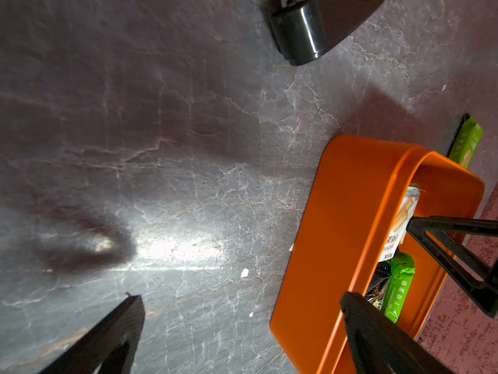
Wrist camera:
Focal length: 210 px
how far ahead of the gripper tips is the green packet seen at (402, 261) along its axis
11.4cm
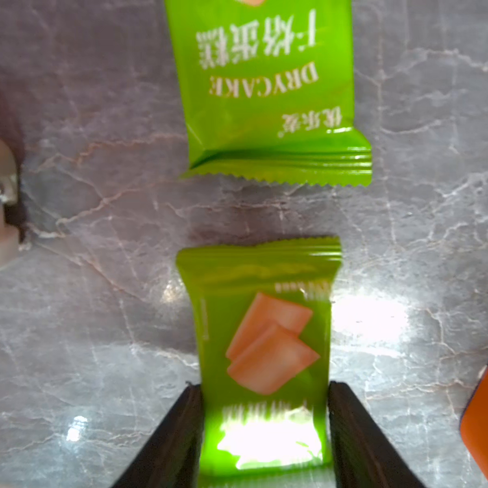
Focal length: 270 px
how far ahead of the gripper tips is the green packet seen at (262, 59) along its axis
1.6cm
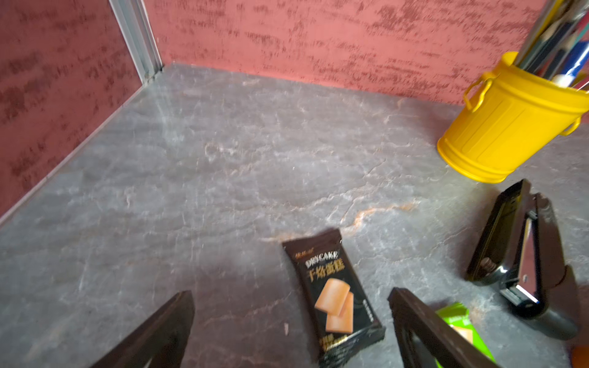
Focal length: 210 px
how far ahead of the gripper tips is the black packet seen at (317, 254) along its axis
6.3cm
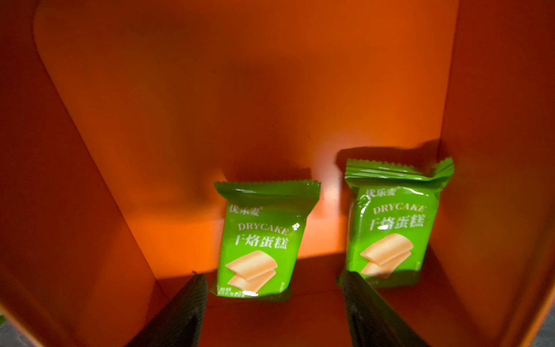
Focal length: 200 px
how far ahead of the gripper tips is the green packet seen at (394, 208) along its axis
2.0cm
